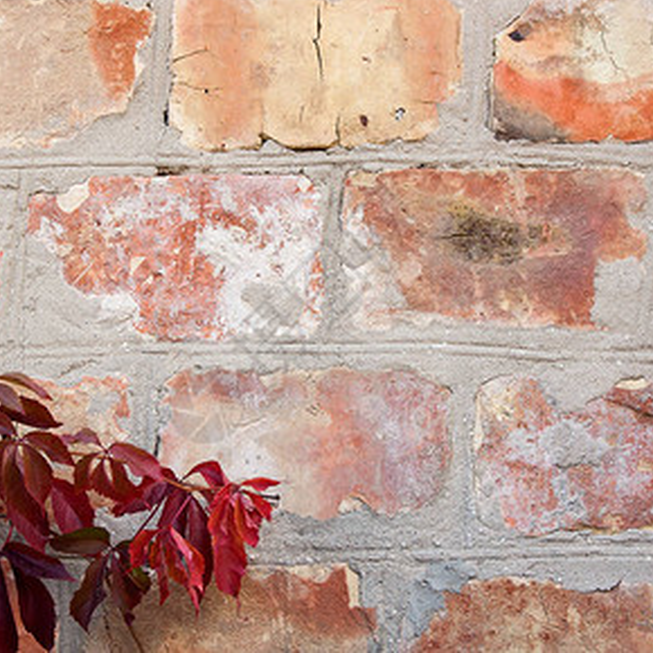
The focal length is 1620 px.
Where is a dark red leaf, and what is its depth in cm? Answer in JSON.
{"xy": [88, 593], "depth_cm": 117.6}
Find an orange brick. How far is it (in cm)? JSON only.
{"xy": [316, 435], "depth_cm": 124.6}
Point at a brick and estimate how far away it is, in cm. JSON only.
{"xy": [629, 458], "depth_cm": 124.0}
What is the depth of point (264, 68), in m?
1.27
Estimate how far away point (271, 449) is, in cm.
124.6
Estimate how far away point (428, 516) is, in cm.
123.7
